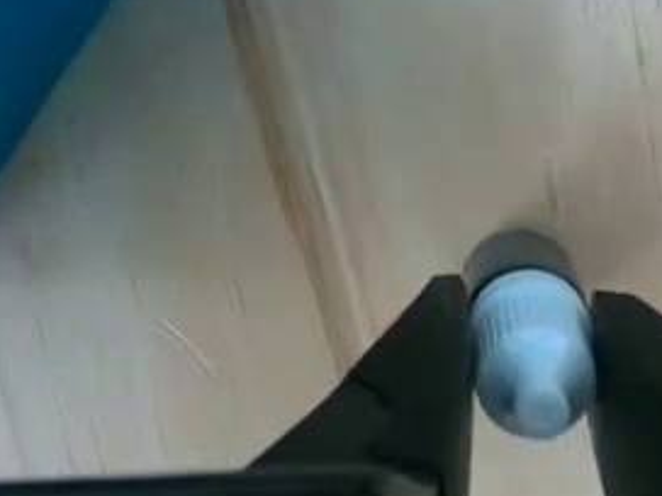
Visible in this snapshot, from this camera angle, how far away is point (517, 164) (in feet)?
0.404

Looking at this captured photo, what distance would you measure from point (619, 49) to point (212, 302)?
0.256 feet

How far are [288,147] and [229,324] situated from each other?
3.2cm

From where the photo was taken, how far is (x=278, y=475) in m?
0.039

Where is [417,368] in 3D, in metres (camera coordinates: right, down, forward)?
(0.009, 0.012, 0.078)

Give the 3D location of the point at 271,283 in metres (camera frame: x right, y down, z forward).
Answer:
(-0.009, 0.006, 0.135)

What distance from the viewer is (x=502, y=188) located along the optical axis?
125 millimetres

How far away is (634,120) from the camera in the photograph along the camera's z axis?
4.66 inches

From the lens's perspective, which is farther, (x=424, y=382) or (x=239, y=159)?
(x=239, y=159)

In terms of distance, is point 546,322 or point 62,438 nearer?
point 546,322

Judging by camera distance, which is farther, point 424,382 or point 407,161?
point 407,161

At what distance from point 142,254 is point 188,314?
0.041 feet

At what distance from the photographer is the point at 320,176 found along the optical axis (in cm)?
12.9

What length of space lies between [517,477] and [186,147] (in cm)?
7.9

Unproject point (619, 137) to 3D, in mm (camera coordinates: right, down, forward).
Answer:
(46, -18, 119)

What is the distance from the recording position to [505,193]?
0.125 m

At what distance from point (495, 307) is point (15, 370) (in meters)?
0.089

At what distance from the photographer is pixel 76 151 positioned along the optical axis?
135 millimetres

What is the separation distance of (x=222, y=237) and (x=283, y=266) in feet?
0.036

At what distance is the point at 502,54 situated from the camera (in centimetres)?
12.0

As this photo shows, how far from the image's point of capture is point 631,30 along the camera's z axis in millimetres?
115
